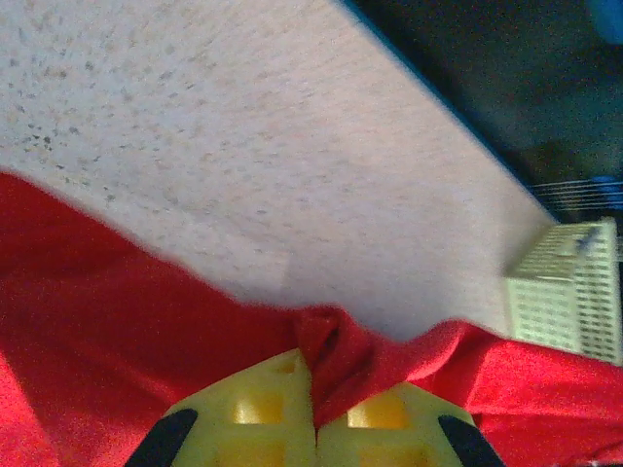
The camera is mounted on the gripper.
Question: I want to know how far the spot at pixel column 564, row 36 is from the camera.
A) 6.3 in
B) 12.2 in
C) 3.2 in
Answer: B

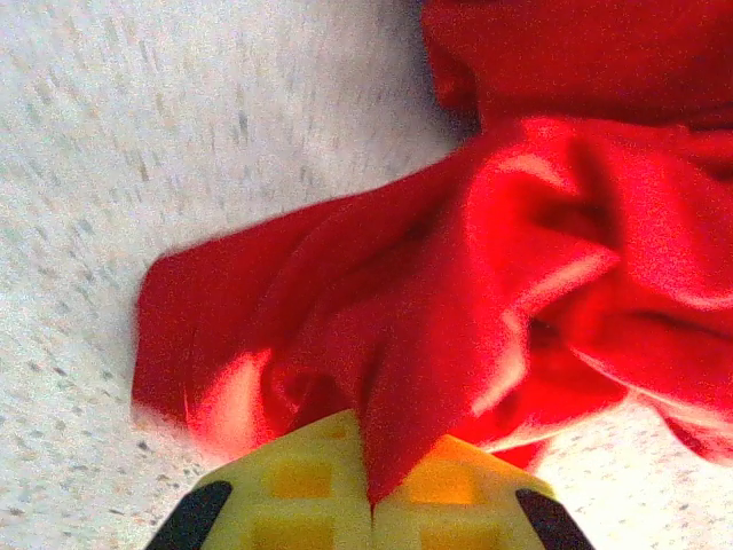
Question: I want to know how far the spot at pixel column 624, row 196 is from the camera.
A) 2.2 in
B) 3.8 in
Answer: B

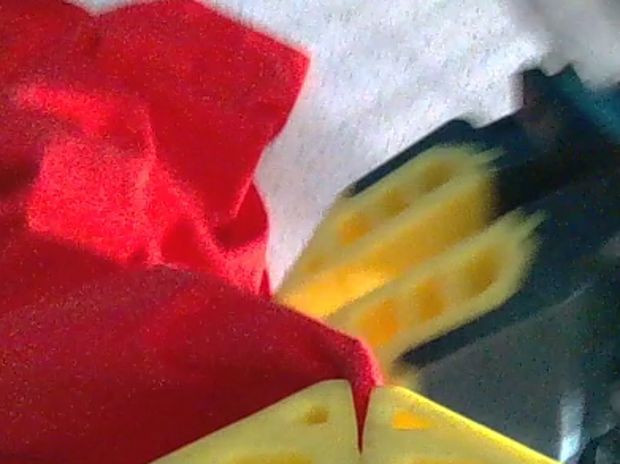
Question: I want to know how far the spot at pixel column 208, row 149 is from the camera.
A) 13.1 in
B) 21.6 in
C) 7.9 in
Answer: A

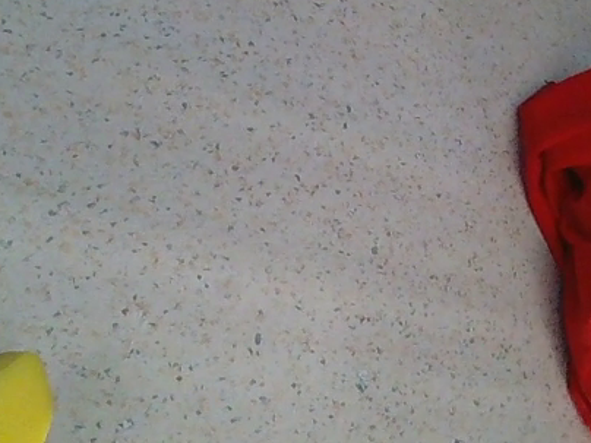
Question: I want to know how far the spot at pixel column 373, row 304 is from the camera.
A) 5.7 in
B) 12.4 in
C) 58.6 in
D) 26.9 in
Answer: B

